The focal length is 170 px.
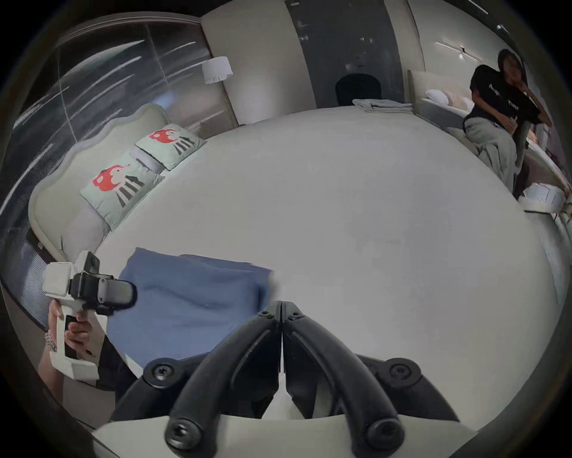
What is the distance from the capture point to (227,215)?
323 mm

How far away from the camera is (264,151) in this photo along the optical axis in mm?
529

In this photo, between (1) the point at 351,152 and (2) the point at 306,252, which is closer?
(2) the point at 306,252

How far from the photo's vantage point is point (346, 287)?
170 mm

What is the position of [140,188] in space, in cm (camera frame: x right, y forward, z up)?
(-75.5, 64.7, 21.6)

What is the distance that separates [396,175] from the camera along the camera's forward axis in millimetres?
279

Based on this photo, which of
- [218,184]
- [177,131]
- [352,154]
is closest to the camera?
[352,154]

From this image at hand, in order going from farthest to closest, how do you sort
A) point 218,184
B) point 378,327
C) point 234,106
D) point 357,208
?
point 234,106 > point 218,184 > point 357,208 > point 378,327

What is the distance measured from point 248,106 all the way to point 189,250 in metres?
2.856

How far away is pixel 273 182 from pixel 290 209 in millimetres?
113

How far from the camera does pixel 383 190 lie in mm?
259

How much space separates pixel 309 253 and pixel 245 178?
0.296 m

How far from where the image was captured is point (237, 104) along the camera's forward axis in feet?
7.267

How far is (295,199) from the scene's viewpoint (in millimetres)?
300

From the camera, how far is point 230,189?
1.310ft

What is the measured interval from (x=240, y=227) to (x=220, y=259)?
0.217ft

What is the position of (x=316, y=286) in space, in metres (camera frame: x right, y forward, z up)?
(0.034, 0.181, -0.063)

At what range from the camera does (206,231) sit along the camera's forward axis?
0.305m

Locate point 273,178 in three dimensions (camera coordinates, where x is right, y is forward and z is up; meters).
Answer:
(-0.030, 0.378, 0.119)

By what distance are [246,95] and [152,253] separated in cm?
284.8

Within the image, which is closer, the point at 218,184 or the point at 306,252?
the point at 306,252

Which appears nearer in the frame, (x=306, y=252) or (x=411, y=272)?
(x=411, y=272)

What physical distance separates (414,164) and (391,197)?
0.512 feet
